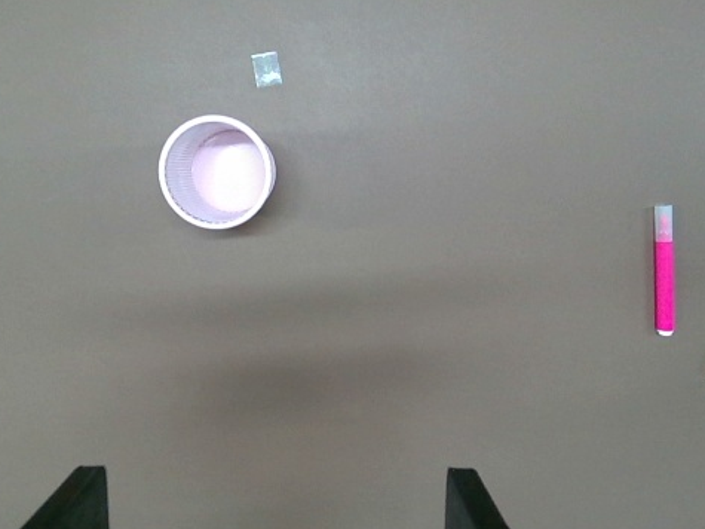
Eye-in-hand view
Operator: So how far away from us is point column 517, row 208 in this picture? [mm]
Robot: around 573 mm
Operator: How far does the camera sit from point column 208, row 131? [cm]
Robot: around 49.9 cm
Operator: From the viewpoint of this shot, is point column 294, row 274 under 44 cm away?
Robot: no
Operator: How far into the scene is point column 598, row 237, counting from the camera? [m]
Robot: around 0.583 m
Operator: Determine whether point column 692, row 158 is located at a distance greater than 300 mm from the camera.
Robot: yes
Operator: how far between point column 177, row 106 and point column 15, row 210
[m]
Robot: around 0.190 m
